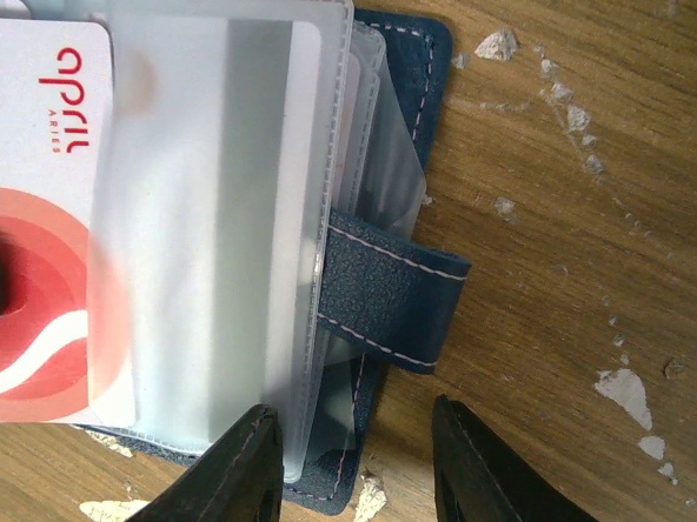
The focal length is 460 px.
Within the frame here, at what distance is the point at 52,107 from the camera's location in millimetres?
91

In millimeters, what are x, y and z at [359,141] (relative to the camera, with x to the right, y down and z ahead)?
(2, -21, 83)

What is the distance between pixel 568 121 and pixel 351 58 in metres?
0.04

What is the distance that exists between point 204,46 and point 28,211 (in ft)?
0.17

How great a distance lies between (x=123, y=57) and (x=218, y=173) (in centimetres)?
2.9

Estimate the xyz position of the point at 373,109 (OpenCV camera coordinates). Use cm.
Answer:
(0.5, -2.7, 8.4)

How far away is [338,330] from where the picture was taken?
85 millimetres

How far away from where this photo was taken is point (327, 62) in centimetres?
7.4

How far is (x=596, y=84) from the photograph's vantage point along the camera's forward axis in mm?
80

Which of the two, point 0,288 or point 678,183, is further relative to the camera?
point 0,288

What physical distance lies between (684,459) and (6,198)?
14.5 centimetres

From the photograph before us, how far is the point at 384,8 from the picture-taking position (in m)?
0.09

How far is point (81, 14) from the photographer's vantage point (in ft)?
0.29

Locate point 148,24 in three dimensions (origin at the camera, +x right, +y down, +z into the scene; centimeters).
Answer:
(-3.6, -4.3, 8.4)

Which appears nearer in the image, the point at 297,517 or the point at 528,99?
the point at 528,99

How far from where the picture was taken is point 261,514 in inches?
3.29

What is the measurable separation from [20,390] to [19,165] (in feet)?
0.17

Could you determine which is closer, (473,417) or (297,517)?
(473,417)

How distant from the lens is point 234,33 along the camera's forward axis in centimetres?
7.8

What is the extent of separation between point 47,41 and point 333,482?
0.11 meters

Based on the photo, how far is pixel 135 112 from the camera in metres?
0.09
